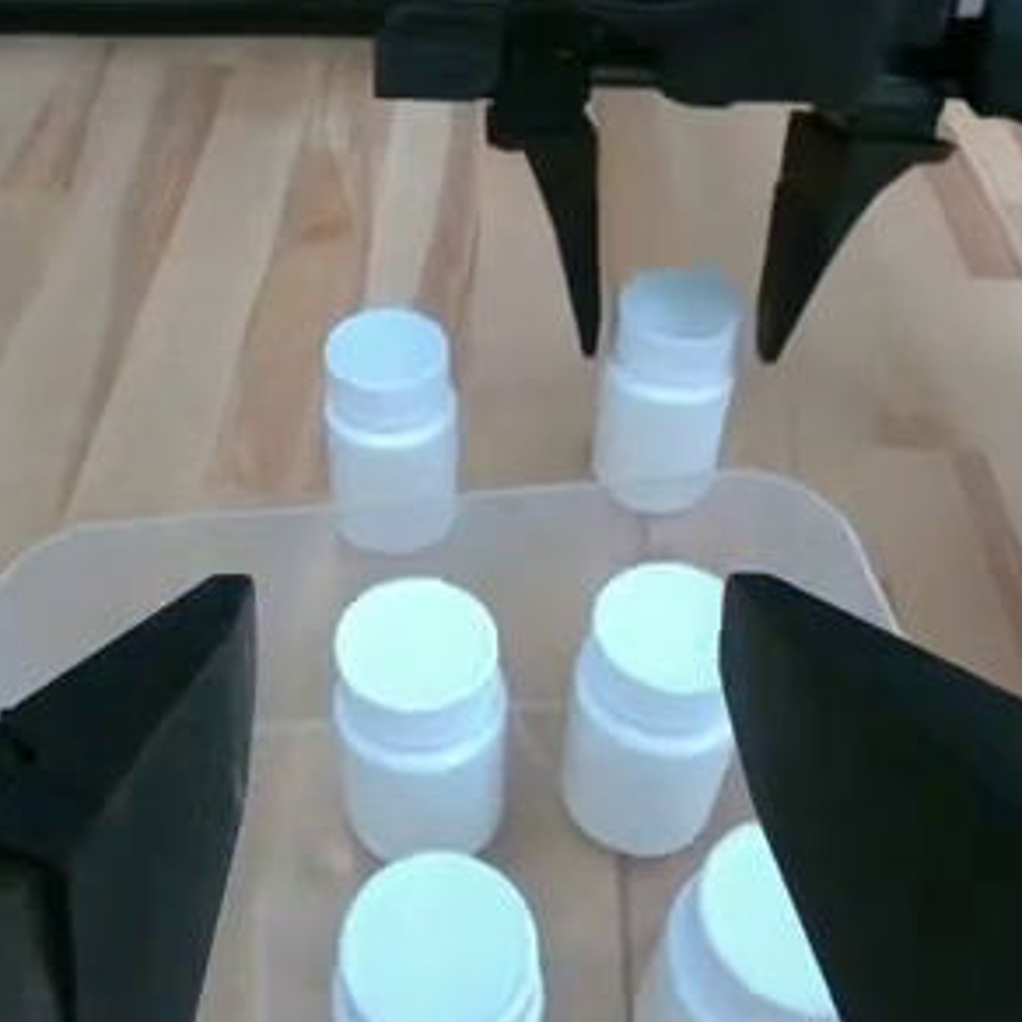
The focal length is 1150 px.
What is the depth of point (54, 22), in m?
0.62
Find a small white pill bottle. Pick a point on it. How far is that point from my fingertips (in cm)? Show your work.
Where the fingertips would meet: pixel (517, 635), depth: about 10.9 cm
Small white pill bottle: pixel (673, 355), depth: about 33.0 cm
Forward = object depth - fingertip depth = 33.0 - 10.9 = 22.1 cm
Right of the fingertips: about 6.7 cm
Down from the fingertips: about -4.3 cm
Total distance = sqrt(forward^2 + right^2 + down^2) = sqrt(22.1^2 + 6.7^2 + (-4.3)^2) = 23.5 cm
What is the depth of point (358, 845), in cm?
29.5
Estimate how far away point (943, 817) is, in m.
0.07
